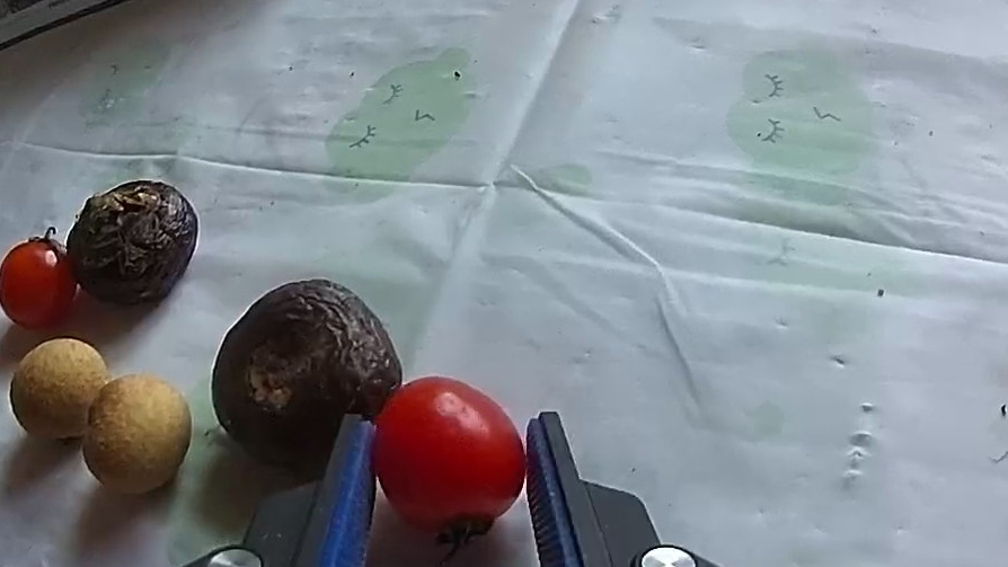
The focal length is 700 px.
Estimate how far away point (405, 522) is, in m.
0.13
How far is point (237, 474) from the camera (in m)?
0.14
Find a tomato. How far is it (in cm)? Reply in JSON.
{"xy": [450, 450], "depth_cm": 11.0}
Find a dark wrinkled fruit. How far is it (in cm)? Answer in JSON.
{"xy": [303, 377], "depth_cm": 13.2}
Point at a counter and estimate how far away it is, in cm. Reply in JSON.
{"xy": [795, 248], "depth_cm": 15.1}
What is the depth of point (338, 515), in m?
0.09
